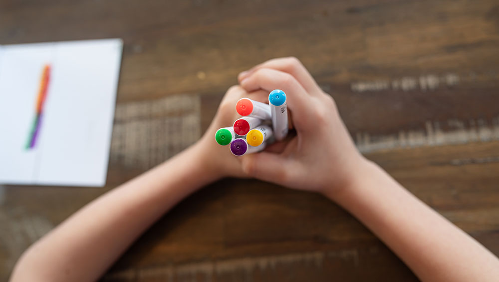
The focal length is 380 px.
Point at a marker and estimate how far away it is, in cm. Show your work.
Position in the image: (278, 113)
Endpoints: (276, 89), (281, 140)
Span in the image = sqrt((281 - 276)^2 + (140 - 89)^2) = 51 px
Physical span: about 3.0 cm
Distance = focal length * physical span / span in the image = 380 * 3.0 / 51 = 22.4 cm
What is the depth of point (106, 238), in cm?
29.2
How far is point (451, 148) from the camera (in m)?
0.308
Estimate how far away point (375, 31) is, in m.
0.338
